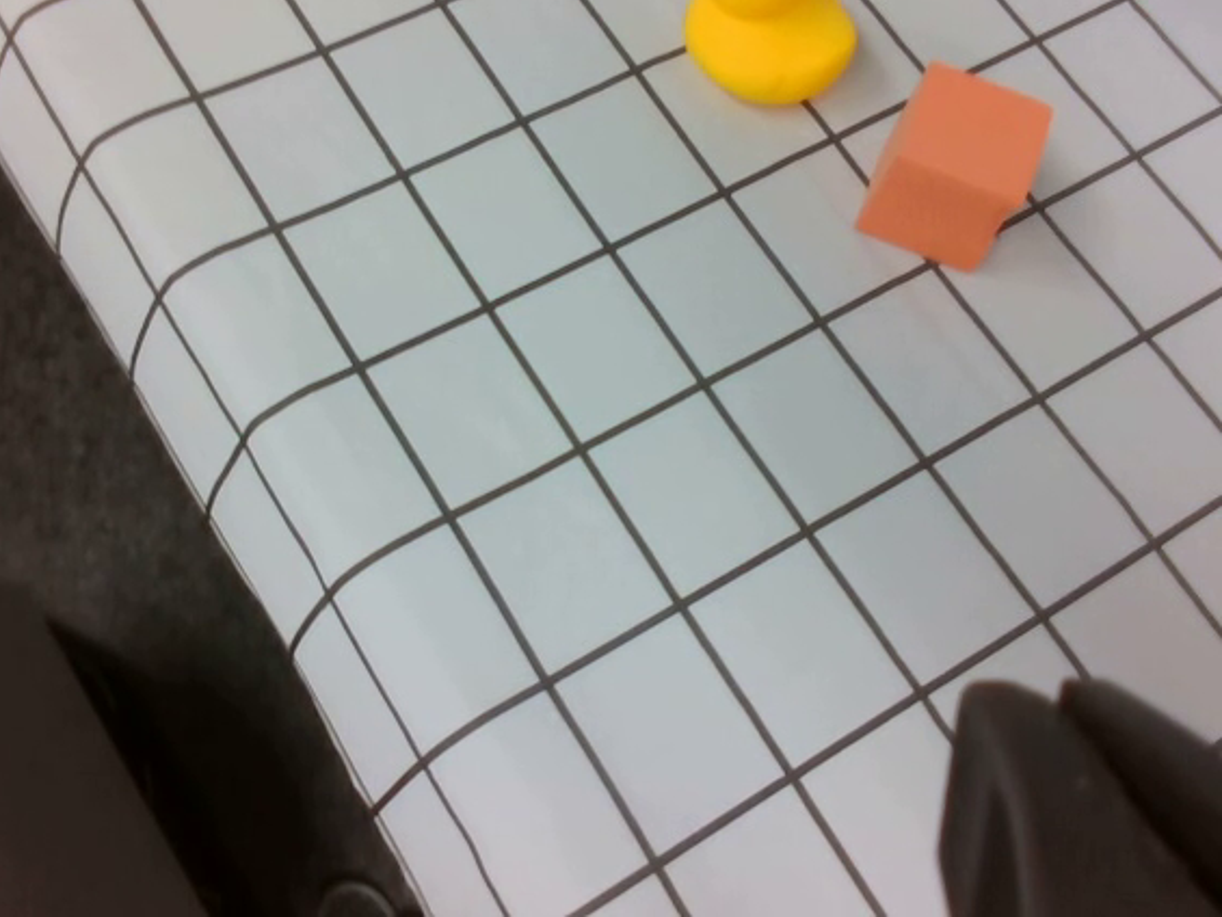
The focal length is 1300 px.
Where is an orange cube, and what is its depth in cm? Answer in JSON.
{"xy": [959, 158], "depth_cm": 35.2}
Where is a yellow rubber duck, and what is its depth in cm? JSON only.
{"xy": [768, 31], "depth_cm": 38.2}
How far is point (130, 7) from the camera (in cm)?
39.3
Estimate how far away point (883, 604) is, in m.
0.34
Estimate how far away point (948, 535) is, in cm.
35.1
